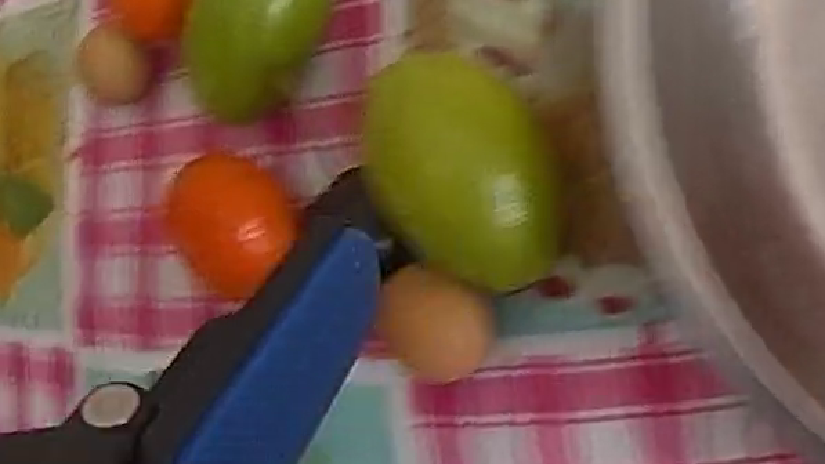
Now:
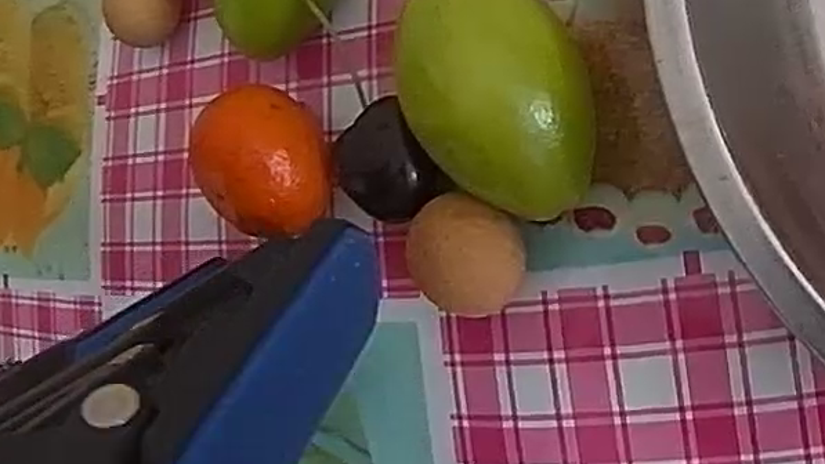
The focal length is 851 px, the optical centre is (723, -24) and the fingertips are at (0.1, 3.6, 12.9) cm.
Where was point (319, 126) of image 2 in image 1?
[290, 192]
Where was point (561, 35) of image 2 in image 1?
[525, 110]
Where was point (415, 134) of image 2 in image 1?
[383, 205]
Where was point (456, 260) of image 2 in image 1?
[424, 328]
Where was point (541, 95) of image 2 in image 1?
[505, 170]
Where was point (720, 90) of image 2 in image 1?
[678, 165]
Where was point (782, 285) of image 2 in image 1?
[739, 349]
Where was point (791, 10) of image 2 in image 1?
[747, 90]
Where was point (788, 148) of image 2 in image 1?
[743, 224]
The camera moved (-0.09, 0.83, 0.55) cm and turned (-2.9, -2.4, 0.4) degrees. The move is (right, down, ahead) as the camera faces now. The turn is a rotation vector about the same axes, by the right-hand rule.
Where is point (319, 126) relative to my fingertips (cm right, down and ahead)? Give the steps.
Same point in image 1: (290, 192)
Lens distortion: too large to triangulate
Depth ≈ 18.2 cm
Right of the camera ≈ -9.5 cm
Down from the camera ≈ 3.5 cm
From the fingertips = (right, down, depth) - fingertips = (-9.5, 3.5, 18.2) - (0.1, 3.6, 12.9) = (-9.6, -0.1, 5.3) cm
Is that point where the fingertips would close? no
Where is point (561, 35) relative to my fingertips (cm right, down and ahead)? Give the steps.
Same point in image 1: (525, 110)
Lens distortion: too large to triangulate
Depth ≈ 16.8 cm
Right of the camera = (x - centre x) · depth / focal length = (561 - 723) · 16.8 / 851 = -3.2 cm
Down from the camera = (y - centre y) · depth / focal length = (35 - (-24)) · 16.8 / 851 = 1.2 cm
From the fingertips = (right, down, depth) - fingertips = (-3.2, 1.2, 16.8) - (0.1, 3.6, 12.9) = (-3.3, -2.4, 3.9) cm
Is that point where the fingertips would close? no
